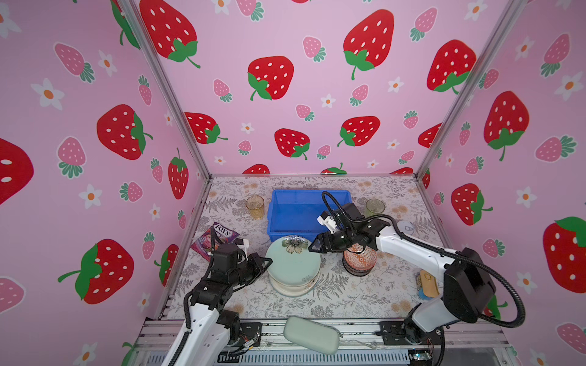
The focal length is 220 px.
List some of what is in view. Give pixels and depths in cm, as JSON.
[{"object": "amber glass cup", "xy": [255, 208], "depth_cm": 97.7}, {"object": "grey-green pouch", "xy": [319, 336], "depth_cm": 73.0}, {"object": "dark bottom bowl", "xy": [354, 272], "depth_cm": 81.5}, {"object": "aluminium front rail", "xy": [354, 335], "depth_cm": 77.0}]
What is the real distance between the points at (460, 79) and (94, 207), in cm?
130.9
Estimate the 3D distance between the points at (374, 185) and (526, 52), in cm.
70.9
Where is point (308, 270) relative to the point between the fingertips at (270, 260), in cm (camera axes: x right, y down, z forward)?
13.4, 2.9, -2.1
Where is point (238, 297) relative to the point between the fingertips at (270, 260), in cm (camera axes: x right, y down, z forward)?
-12.7, 15.4, 5.1
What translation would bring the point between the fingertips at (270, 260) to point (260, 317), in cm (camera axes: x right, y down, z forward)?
-3.7, 20.3, 0.9
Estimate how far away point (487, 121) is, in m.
0.813
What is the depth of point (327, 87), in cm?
91.6
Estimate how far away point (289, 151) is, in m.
1.167
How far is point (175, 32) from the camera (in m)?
0.757
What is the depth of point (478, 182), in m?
0.876
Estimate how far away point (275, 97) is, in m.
0.945
